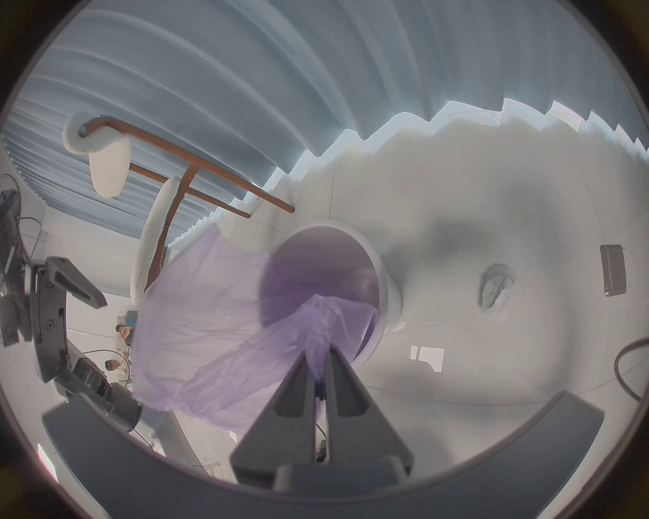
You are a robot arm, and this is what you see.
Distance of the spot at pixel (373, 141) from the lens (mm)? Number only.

537

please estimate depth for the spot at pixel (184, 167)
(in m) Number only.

0.660

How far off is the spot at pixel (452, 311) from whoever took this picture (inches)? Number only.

12.1

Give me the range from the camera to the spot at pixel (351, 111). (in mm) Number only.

411

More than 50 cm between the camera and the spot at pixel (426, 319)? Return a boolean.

false

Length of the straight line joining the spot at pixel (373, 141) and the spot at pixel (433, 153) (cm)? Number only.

22.3

